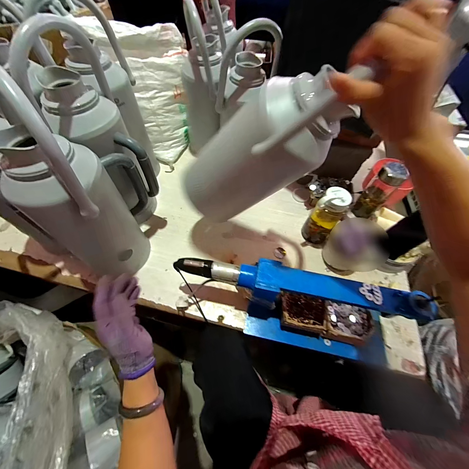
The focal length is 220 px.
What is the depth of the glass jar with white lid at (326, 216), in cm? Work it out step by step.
Edges: (346, 189), (306, 241)
Physical span: about 19.4 cm
Span in the image = sqrt((346 - 306)^2 + (241 - 189)^2) = 66 px
Depth = focal length * physical span / span in the image = 220 * 19.4 / 66 = 64.7 cm
